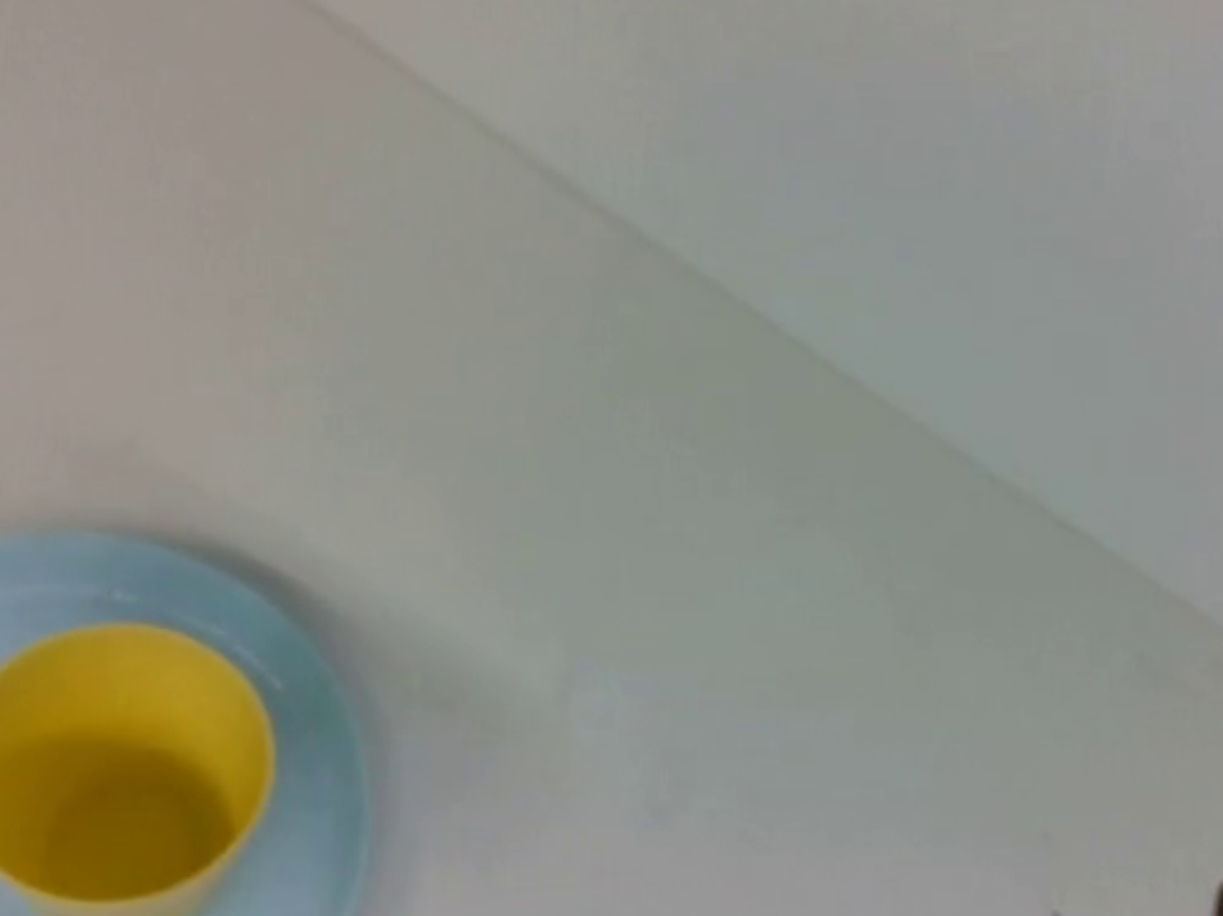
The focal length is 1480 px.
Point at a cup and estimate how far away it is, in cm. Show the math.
Location: (116, 762)
Endpoints: (25, 894), (197, 643)
Size in the image = √((197 - 25)² + (894 - 643)²) = 304 px
True size ≈ 9.2 cm
Depth = focal length × true size / size in the image = 1480 × 9.2 / 304 = 44.8 cm
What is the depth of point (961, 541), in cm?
58.7
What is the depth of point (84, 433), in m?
0.505
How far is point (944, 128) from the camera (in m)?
0.520
